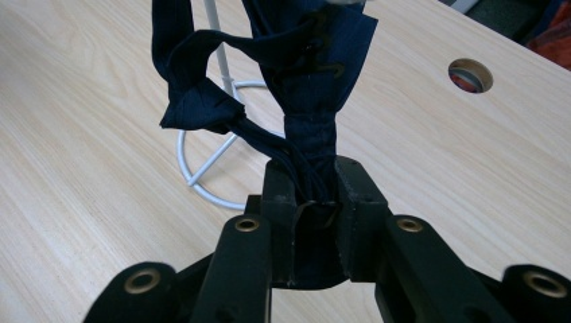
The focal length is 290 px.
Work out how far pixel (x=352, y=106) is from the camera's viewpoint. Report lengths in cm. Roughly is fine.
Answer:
Maybe 31 cm.
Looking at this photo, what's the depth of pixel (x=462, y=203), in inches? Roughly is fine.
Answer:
Somewhere near 10 in.
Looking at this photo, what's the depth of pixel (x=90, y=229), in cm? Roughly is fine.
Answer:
It's 25 cm away.
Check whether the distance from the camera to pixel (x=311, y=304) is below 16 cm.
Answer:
Nope.
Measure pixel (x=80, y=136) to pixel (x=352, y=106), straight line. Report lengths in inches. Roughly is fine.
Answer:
Around 11 in, point to point.
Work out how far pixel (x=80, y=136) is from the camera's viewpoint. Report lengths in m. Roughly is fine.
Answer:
It's 0.28 m away.
